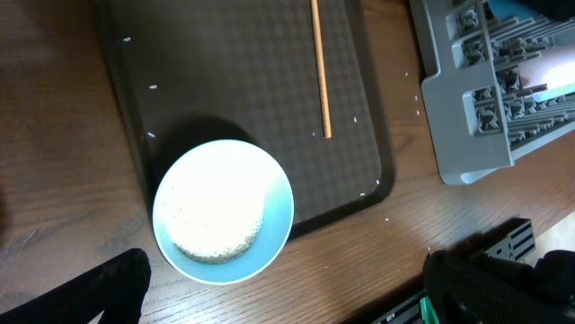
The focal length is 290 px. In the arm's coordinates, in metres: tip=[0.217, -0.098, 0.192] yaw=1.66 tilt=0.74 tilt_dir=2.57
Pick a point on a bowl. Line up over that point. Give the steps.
Bowl: pixel (226, 172)
Spot straight below the gripper: (184, 219)
Offset right in the image ≈ 0.036 m
Offset up in the image ≈ 0.043 m
Image right, in the arm's axes = (cos(yaw), sin(yaw)) = (cos(1.66), sin(1.66)) = (-0.089, 0.996)
Image up, in the arm's axes = (-sin(yaw), cos(yaw)) = (-0.996, -0.089)
Move = offset right × image right + offset up × image up = 0.036 × (-0.089, 0.996) + 0.043 × (-0.996, -0.089) = (-0.046, 0.032) m
Target = tip + move = (0.217, -0.098) + (-0.046, 0.032) = (0.171, -0.066) m
Length of the move = √((-0.046)² + 0.032²) = 0.056 m
Already lined up (within 0.02 m)? 0.056 ≥ 0.02, so no
